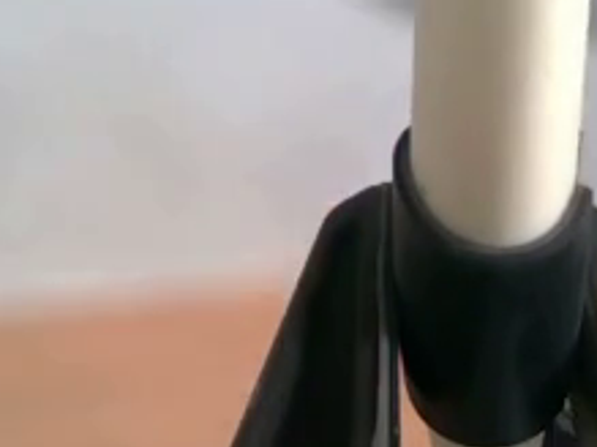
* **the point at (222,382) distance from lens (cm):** 80
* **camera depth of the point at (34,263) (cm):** 79
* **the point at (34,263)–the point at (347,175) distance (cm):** 30
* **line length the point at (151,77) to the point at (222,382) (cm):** 27
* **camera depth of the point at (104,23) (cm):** 69
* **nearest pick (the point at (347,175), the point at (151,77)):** point at (151,77)
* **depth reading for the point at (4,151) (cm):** 72
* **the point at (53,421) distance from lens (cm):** 70
